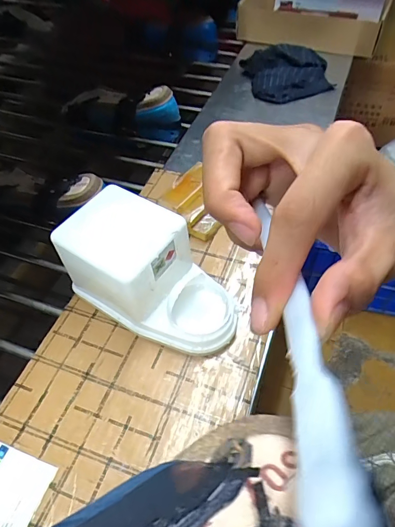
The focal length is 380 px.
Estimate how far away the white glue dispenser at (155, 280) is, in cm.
39.9
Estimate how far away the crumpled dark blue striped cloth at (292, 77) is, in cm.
74.3
